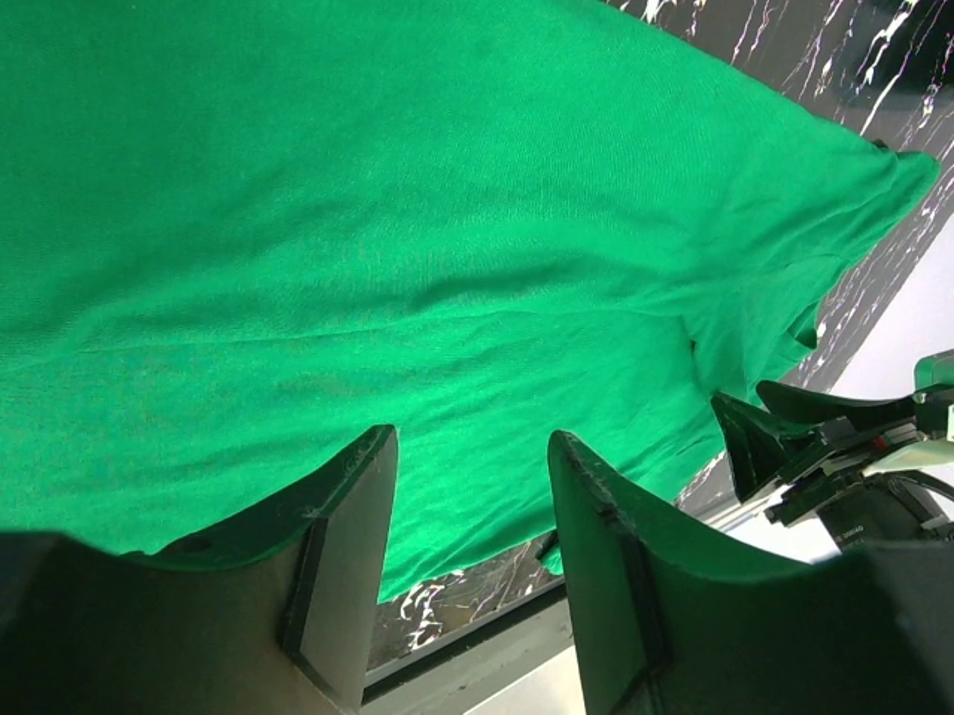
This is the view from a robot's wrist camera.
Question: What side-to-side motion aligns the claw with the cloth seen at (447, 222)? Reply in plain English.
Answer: The left/right gap between the gripper fingers and the cloth seen at (447, 222) measures 0.4 inches to the left.

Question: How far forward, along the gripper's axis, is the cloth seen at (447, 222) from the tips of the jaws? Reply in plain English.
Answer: The fingertips would draw level with the cloth seen at (447, 222) after a forward move of 3.6 inches.

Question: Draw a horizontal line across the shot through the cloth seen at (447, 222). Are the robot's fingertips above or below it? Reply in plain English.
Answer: In the shot, the robot's fingertips are below the cloth seen at (447, 222).

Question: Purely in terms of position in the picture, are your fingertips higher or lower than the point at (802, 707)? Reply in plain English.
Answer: The fingertips are higher in the picture.

